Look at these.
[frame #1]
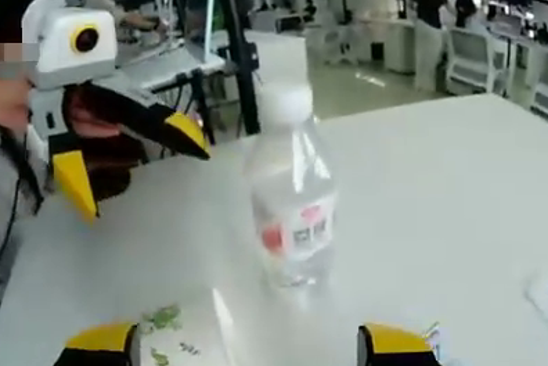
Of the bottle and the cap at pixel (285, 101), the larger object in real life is the bottle.
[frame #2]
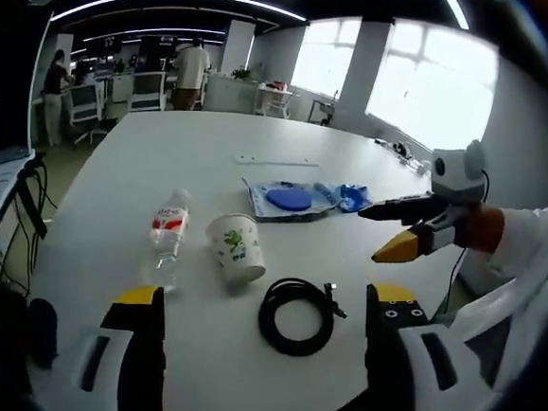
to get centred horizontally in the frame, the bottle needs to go right.
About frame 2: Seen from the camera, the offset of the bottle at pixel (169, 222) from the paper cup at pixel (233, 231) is 8.7 centimeters to the left, 1.1 centimeters up and 1.0 centimeters back.
